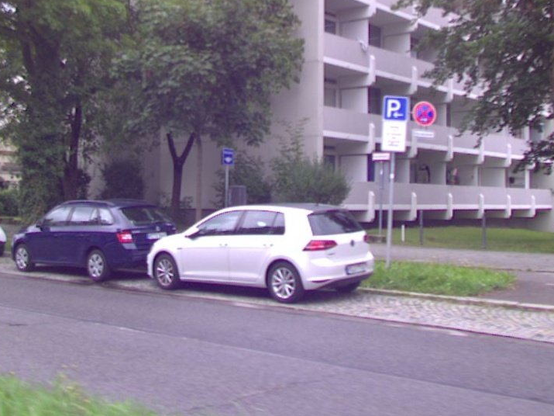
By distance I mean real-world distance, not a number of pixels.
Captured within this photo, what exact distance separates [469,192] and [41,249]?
2598 centimetres

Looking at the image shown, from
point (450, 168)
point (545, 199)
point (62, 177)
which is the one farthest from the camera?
point (545, 199)

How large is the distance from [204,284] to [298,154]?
45.9 ft

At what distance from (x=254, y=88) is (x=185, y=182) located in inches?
608

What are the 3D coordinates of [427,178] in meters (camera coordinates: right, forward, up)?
(6.94, 36.25, 1.38)

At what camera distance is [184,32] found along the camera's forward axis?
16426 mm

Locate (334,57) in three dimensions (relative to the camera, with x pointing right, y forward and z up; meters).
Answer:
(2.08, 28.43, 5.40)

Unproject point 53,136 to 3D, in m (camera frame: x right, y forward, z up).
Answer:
(-6.15, 20.88, 1.89)

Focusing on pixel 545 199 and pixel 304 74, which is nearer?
pixel 304 74

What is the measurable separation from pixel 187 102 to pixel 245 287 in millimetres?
4544

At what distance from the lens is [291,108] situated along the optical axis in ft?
92.8

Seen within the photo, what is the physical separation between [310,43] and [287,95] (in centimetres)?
203

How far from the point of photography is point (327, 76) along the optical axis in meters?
30.6

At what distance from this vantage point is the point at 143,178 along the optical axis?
35649 mm

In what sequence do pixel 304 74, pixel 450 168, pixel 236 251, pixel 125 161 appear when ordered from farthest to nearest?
pixel 450 168 → pixel 125 161 → pixel 304 74 → pixel 236 251

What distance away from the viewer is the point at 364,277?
39.2 ft

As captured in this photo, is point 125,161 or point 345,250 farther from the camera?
point 125,161

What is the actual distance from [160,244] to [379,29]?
22.8 meters

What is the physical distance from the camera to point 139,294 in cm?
1292

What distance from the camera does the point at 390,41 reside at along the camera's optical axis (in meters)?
33.7

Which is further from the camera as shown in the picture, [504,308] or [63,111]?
[63,111]

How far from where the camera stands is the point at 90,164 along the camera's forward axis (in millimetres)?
34500

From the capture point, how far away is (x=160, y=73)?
16.0 meters
